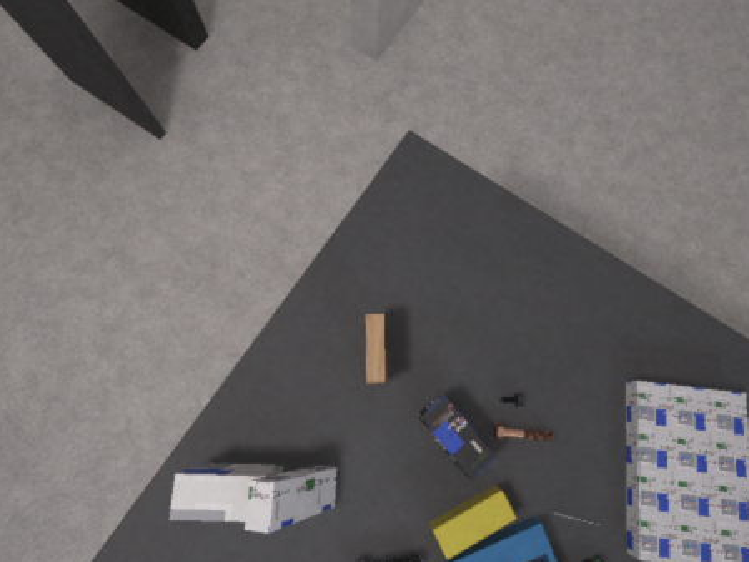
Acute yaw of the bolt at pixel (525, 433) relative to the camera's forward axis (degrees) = 88
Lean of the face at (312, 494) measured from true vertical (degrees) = 23
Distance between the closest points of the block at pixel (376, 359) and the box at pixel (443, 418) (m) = 0.058
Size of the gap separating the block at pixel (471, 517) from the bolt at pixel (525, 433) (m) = 0.054
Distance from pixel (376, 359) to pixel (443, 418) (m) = 0.104
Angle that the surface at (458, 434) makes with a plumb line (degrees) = 90
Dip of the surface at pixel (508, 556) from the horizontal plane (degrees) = 0
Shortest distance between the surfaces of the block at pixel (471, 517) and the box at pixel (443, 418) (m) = 0.032
